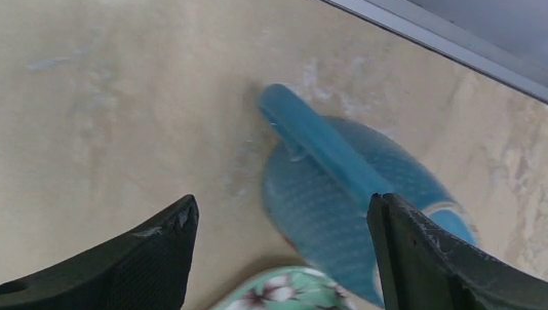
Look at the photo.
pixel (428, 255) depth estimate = 3.7 in
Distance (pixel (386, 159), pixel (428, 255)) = 4.0 in
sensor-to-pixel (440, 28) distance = 11.0 in
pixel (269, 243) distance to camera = 10.6 in
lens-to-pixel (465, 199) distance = 12.4 in
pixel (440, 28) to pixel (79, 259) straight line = 10.2 in
